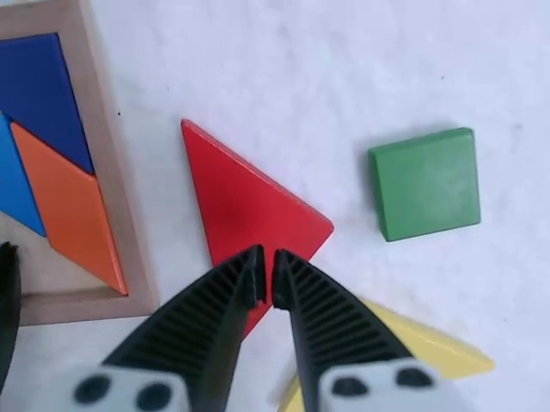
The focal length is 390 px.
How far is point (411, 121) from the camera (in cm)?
14.3
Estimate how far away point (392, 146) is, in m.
0.139
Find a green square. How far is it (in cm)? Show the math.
Position in the image: (425, 182)
Endpoints: (374, 194), (477, 174)
Size in pixels = sqrt((477 - 374)^2 + (194 - 174)^2) = 105 px
Actual size: about 3.6 cm
Depth = focal length * actual size / size in pixels = 390 * 3.6 / 105 = 13.4 cm
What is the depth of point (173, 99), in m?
0.143
